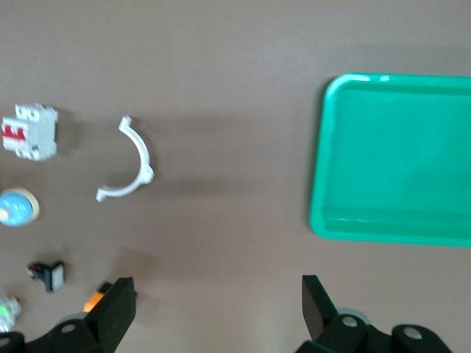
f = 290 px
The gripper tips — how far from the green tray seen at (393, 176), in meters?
The distance from the fingertips to the green tray is 0.408 metres.
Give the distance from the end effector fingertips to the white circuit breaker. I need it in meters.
The gap between the jaw tips and the white circuit breaker is about 0.403 metres.
